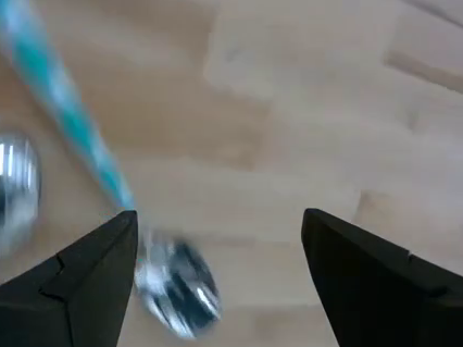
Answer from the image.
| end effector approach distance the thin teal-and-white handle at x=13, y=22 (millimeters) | 71 |
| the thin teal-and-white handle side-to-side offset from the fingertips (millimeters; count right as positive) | -88 |
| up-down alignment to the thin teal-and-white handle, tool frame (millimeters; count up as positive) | 61 |
